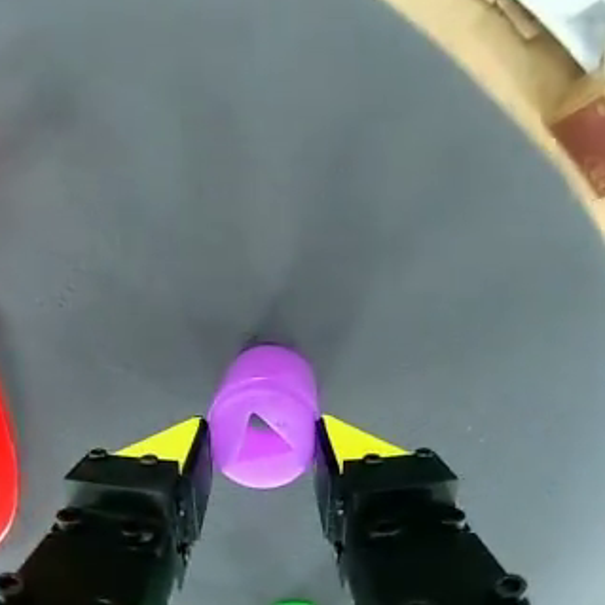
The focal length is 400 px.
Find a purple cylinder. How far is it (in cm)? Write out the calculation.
Pixel: (262, 418)
Edge pixels: (207, 417), (317, 417)
Apparent size = 317 - 207 = 110 px
Actual size ≈ 3.0 cm
Distance from the camera = focal length * actual size / apparent size = 400 * 3.0 / 110 = 10.9 cm
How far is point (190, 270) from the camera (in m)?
0.161
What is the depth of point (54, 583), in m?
0.047
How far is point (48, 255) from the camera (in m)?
0.158
